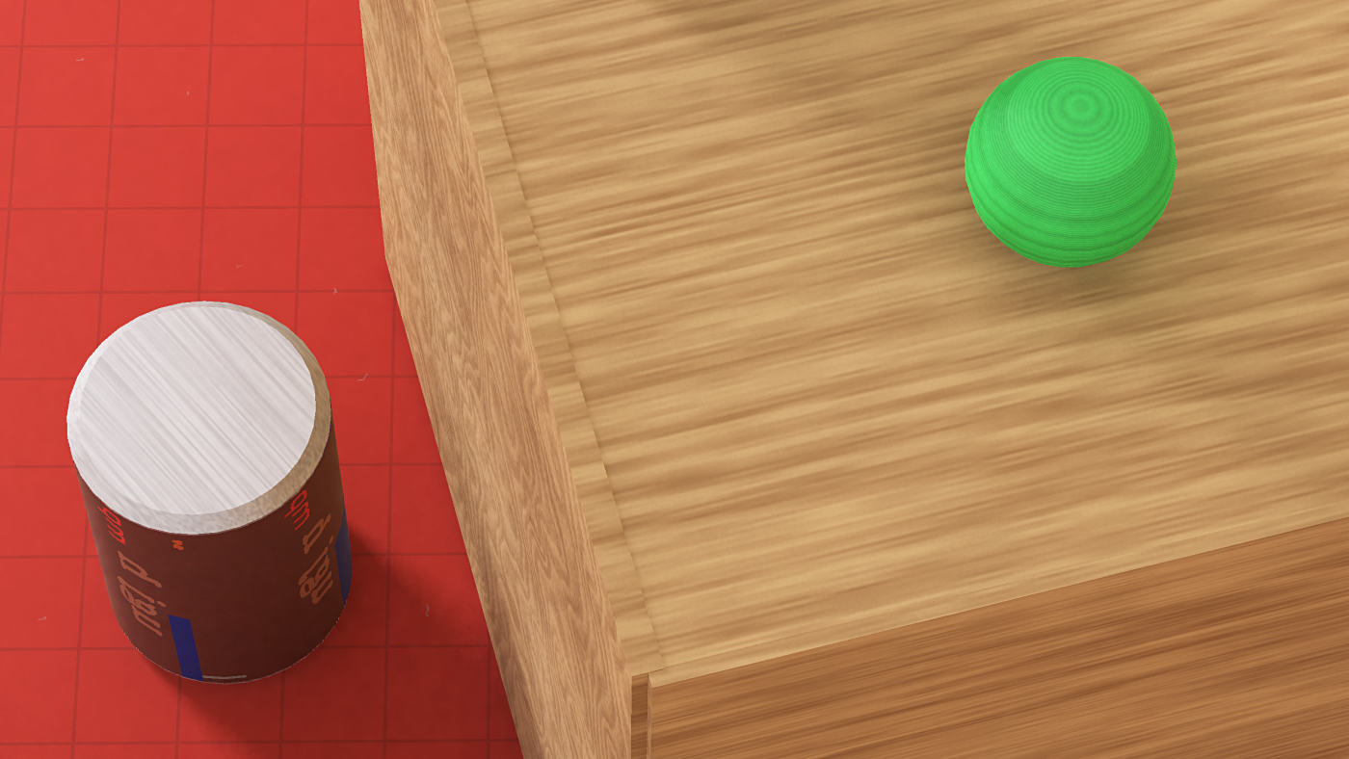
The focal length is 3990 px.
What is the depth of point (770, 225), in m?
0.904
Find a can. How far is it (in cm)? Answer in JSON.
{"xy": [213, 490], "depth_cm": 110.5}
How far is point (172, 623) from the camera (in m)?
1.159
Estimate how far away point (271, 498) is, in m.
1.106
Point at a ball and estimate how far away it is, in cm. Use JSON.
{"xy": [1071, 162], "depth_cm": 86.2}
